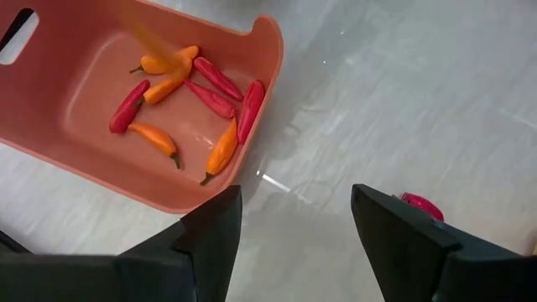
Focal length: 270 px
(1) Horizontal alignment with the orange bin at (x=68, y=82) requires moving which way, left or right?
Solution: Left
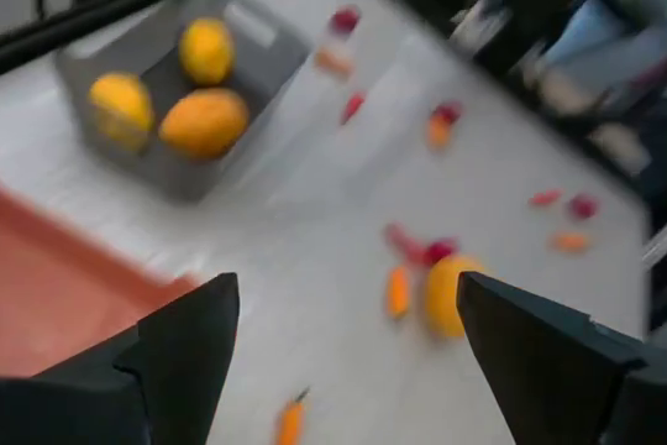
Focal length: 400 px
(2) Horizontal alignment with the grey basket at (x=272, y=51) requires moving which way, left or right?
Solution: Left
